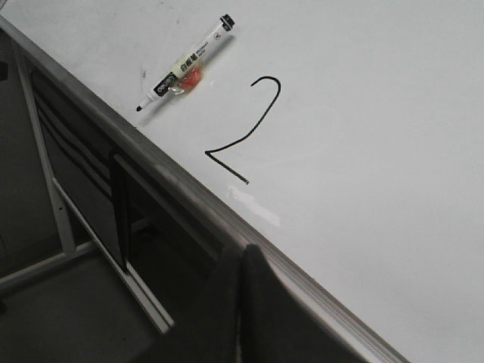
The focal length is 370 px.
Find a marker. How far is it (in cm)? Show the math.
Pixel: (204, 47)
Endpoints: (138, 110), (231, 19)
Size in the image = sqrt((231 - 138)**2 + (110 - 19)**2) = 130 px
Physical size ~ 14.5 cm
Depth = focal length * physical size / size in the image = 370 * 14.5 / 130 = 41.3 cm
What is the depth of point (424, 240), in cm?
23.6
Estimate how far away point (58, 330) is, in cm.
113.8
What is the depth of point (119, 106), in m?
0.446
